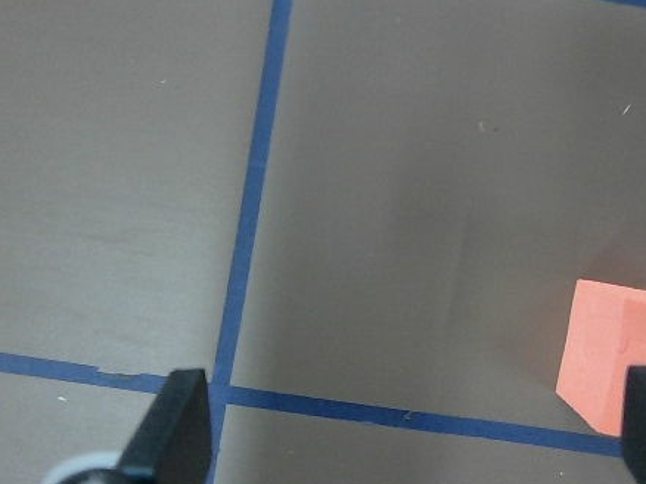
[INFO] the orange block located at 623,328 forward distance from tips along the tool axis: 14.6 cm.
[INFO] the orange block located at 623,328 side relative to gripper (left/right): Right.
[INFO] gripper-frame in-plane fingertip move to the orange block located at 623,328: Right 10.1 cm; down 4.1 cm.
